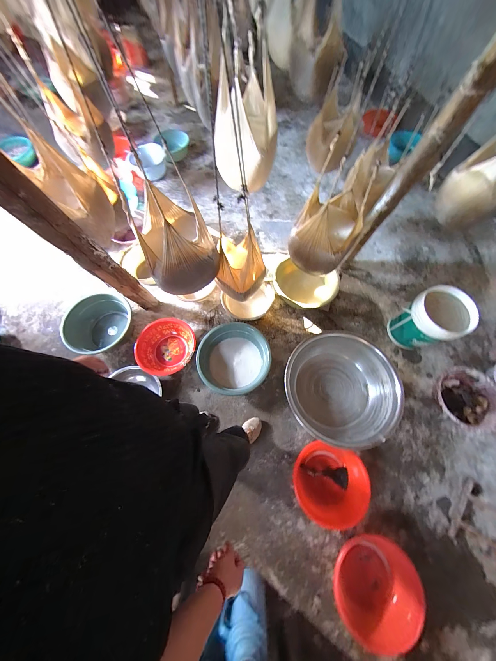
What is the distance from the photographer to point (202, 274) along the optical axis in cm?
100.3

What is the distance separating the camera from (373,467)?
1287mm

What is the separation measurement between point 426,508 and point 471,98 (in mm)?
1792

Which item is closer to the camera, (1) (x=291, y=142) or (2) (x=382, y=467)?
(2) (x=382, y=467)

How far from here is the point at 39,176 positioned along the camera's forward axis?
113.6 centimetres

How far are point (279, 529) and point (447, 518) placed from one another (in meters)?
0.888

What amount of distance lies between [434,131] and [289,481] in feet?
5.599

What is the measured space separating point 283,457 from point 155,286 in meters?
1.561

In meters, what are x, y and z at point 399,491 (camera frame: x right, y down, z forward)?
(0.833, 0.889, 1.219)

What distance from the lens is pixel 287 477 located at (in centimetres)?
123.1

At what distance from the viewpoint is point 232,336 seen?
1.516 m

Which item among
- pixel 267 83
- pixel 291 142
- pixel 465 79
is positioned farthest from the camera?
pixel 291 142

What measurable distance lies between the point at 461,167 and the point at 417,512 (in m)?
1.905

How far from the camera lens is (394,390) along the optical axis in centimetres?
123.8

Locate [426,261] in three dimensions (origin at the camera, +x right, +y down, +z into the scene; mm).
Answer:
(1387, -537, 1715)

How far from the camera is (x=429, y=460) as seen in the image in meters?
1.286

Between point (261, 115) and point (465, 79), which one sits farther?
point (261, 115)

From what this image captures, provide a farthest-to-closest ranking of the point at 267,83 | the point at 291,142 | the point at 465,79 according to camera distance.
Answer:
the point at 291,142, the point at 267,83, the point at 465,79

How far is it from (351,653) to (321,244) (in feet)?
6.105

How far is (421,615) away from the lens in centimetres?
93.7

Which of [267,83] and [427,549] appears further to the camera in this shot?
[427,549]

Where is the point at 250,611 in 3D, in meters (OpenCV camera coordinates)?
(0.010, 1.118, 0.878)

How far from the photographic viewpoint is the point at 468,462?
1252 mm
